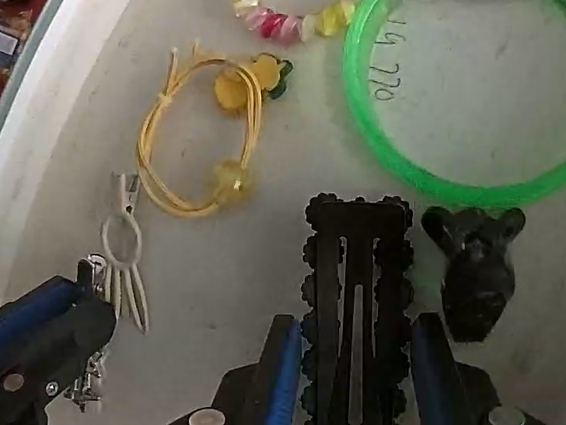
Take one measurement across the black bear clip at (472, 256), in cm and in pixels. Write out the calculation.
True size ≈ 3.5 cm
Edge pixels: (471, 343), (474, 207)
Apparent size = √((474 − 471)² + (343 − 207)²) = 136 px
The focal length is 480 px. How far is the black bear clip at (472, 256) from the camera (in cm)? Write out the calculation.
Depth = focal length × true size ÷ apparent size = 480 × 3.5 ÷ 136 = 12.4 cm
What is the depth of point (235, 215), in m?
0.14
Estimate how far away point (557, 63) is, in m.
0.12
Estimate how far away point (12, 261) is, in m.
0.18
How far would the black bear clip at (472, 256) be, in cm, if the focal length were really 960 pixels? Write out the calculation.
Depth = focal length × true size ÷ apparent size = 960 × 3.5 ÷ 136 = 24.7 cm
